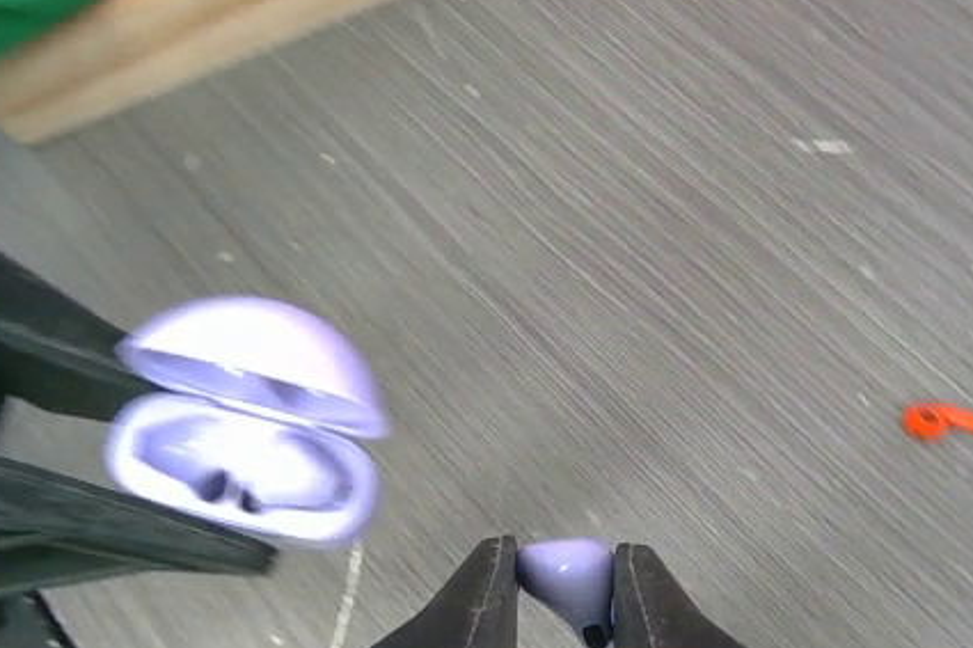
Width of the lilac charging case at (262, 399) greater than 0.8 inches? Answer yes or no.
Yes.
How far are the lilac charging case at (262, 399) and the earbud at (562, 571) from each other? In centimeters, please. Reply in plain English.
The Euclidean distance from the lilac charging case at (262, 399) to the earbud at (562, 571) measures 6.7 centimeters.
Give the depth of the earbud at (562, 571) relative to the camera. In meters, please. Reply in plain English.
The earbud at (562, 571) is at a depth of 0.137 meters.
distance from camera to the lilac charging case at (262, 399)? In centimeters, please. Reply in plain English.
The estimated depth of the lilac charging case at (262, 399) from the camera is 16.3 centimeters.
